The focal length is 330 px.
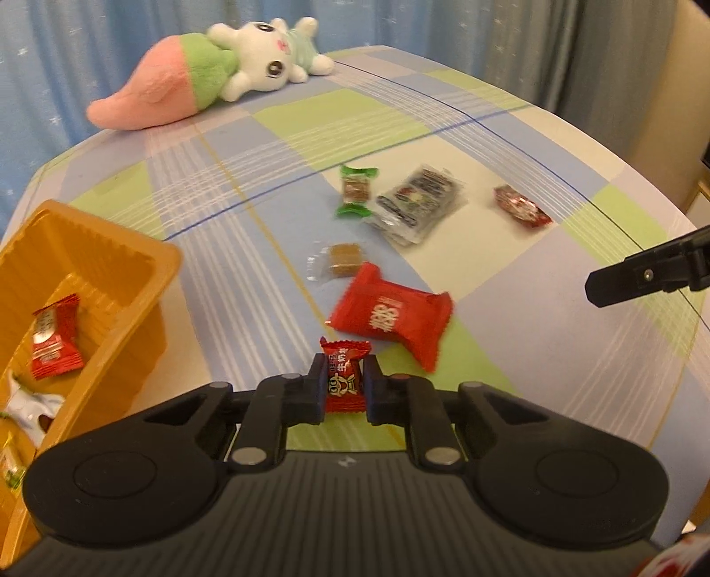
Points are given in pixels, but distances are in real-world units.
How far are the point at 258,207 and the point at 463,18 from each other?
2.838 ft

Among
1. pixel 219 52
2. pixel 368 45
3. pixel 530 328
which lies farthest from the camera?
pixel 368 45

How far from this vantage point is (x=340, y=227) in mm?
248

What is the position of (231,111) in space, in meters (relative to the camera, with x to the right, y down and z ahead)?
(-0.161, -0.237, 0.399)

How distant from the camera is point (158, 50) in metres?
0.316

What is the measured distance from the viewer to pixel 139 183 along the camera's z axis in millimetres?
306

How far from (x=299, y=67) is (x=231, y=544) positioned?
0.553 m

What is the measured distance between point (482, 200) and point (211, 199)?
0.239m

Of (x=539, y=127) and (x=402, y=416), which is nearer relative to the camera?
(x=402, y=416)

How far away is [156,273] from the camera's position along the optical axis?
0.474ft

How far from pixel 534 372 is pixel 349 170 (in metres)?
0.199

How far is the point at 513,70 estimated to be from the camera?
0.959 meters

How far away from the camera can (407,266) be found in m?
0.223

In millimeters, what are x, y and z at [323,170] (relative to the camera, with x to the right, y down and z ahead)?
(-22, -102, 294)

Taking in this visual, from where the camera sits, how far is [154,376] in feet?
0.582

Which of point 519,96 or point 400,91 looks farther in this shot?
point 519,96

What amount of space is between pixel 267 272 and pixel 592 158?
412 millimetres

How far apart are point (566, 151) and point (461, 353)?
1.061ft

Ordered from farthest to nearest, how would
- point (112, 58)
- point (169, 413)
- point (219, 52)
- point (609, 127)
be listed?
1. point (609, 127)
2. point (112, 58)
3. point (219, 52)
4. point (169, 413)

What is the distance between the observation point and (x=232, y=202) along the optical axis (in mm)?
273

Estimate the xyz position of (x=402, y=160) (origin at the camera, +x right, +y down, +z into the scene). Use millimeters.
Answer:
(53, -116, 302)

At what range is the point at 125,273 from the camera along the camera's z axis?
176 millimetres
